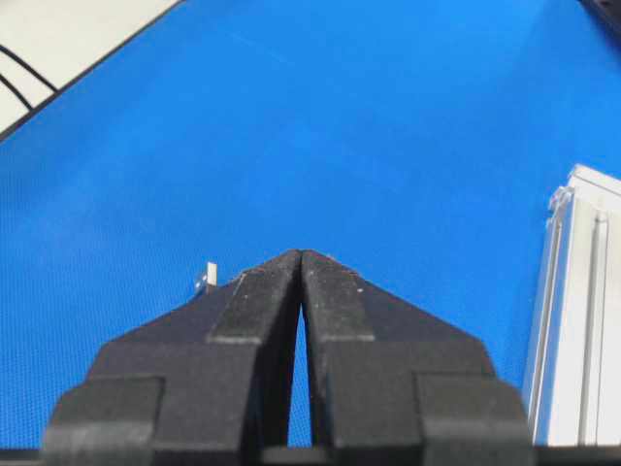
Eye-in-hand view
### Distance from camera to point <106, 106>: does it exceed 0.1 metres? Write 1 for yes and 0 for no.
1

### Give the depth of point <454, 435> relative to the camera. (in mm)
65

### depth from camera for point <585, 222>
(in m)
0.336

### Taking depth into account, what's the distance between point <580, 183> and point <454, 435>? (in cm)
32.1

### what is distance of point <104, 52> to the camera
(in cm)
36.1

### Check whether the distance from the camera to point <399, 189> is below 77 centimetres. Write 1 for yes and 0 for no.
1

